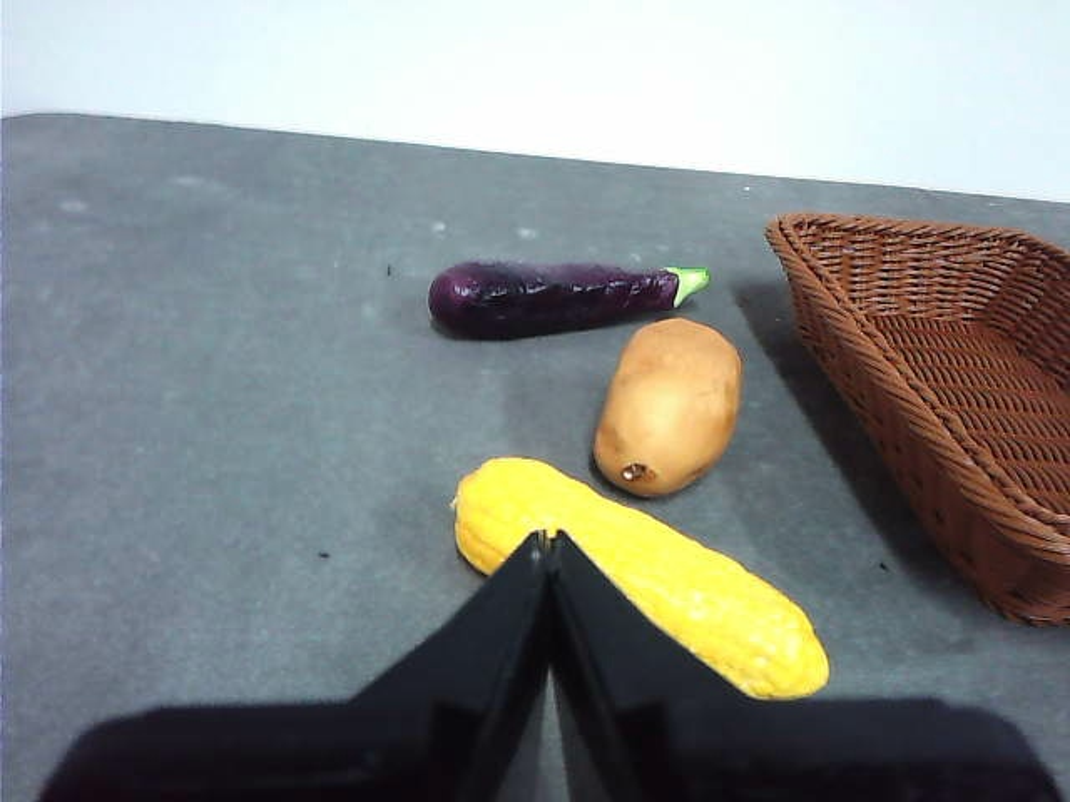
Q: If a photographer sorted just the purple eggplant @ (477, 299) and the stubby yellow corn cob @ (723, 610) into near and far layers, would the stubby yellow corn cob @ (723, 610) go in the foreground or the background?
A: the foreground
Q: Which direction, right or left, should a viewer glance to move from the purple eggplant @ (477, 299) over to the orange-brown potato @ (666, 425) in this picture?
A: right
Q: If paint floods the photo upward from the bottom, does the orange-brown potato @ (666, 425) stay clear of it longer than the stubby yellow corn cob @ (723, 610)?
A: yes
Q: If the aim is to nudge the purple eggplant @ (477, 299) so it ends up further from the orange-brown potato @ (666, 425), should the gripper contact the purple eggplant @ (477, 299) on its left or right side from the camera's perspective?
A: right
